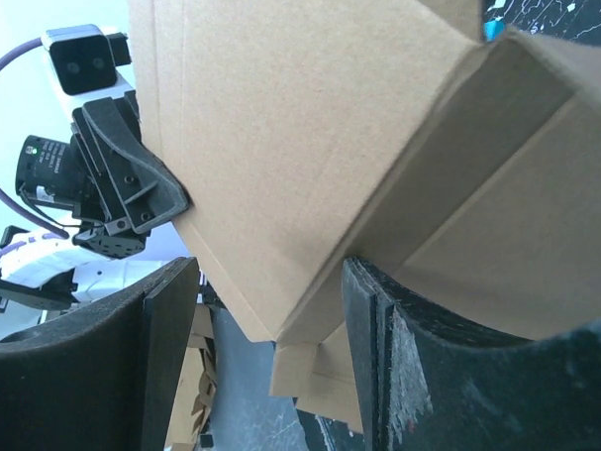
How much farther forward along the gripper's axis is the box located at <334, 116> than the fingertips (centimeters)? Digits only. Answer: 1
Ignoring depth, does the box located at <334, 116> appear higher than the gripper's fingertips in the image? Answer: yes
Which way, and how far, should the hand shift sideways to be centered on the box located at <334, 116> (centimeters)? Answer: 2 right
